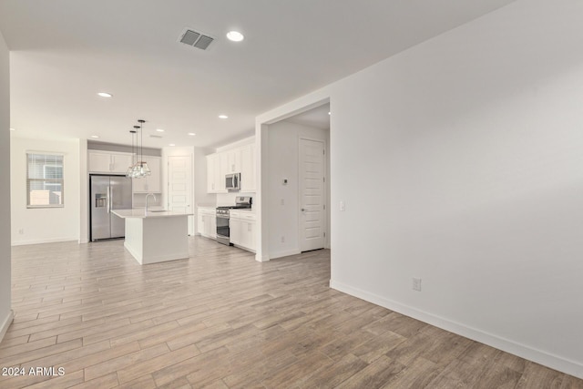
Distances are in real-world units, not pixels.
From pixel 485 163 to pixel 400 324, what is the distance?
1651 mm

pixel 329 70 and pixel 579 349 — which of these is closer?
pixel 579 349

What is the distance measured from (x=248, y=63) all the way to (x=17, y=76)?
2823 millimetres

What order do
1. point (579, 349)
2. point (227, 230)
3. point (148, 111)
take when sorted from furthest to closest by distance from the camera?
point (227, 230) > point (148, 111) > point (579, 349)

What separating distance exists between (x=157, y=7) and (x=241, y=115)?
2923 millimetres

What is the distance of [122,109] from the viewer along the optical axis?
4.60 m

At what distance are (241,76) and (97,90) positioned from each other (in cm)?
209

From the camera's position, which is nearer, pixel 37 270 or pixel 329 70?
pixel 329 70

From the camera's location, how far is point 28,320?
2746mm

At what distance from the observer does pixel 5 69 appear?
257 cm

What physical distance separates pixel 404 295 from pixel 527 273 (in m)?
1.09

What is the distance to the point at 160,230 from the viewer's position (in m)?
5.07

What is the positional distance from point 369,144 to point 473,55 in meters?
1.22

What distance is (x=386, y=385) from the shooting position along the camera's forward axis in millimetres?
1815

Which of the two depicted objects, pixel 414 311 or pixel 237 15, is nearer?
pixel 237 15

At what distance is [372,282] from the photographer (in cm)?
316

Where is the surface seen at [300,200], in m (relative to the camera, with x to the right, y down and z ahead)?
(0.18, 0.13, 5.59)

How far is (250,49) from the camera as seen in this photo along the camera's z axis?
8.96 ft

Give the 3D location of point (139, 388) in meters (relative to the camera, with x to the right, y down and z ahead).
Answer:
(-0.98, 1.25, 1.77)

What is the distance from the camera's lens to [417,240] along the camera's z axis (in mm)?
2732

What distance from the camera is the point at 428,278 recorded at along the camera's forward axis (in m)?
2.66

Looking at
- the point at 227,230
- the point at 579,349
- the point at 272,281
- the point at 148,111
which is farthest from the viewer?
the point at 227,230

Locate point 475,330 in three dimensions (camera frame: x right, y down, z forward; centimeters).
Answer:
(157, 116, 234)
